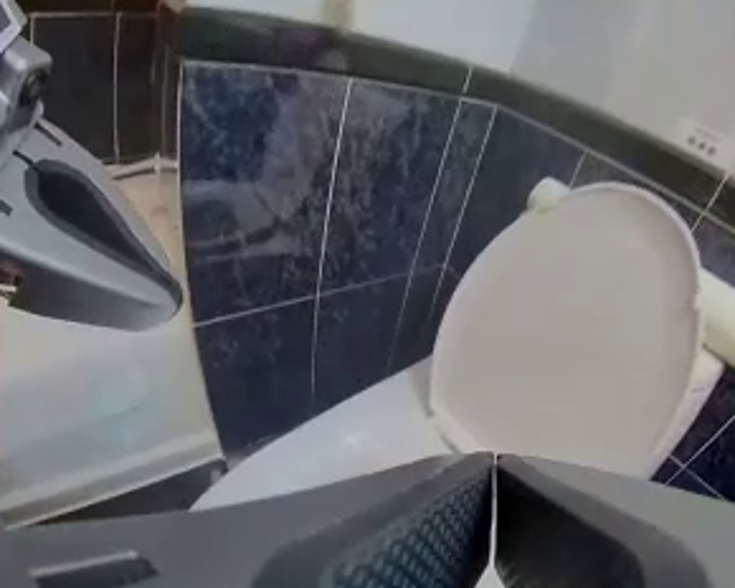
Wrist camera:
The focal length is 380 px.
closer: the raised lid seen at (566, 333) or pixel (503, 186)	raised lid seen at (566, 333)
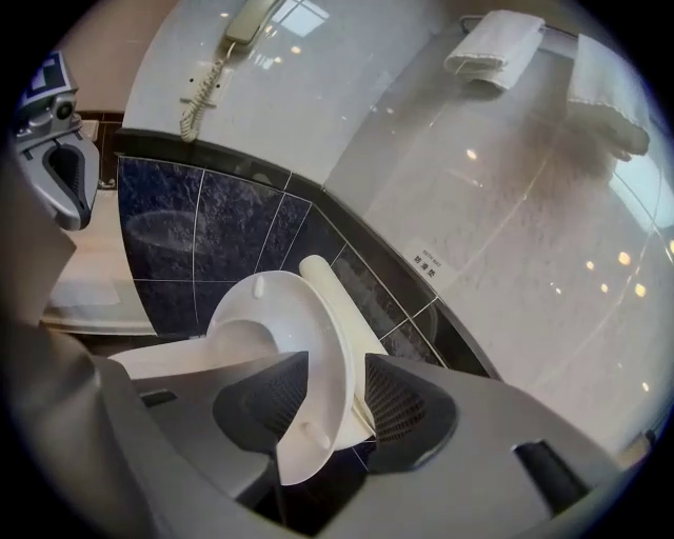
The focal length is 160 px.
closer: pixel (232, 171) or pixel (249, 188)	pixel (232, 171)
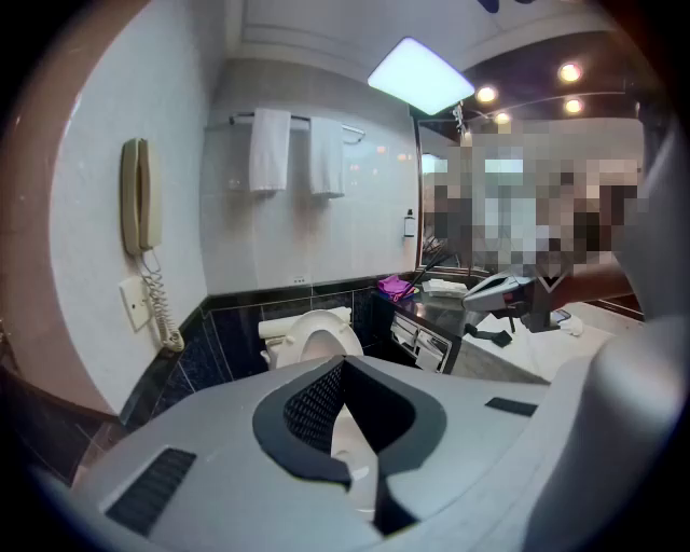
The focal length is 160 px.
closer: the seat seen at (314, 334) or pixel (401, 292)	seat seen at (314, 334)
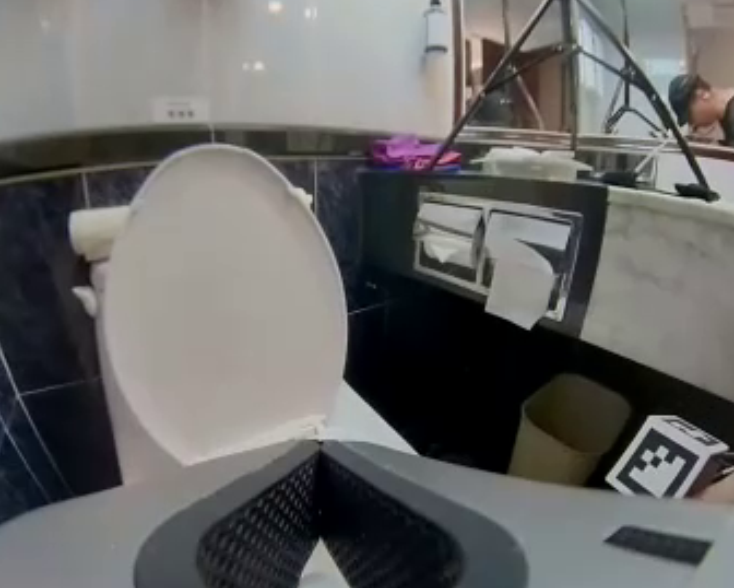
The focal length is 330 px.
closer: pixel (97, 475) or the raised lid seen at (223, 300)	raised lid seen at (223, 300)
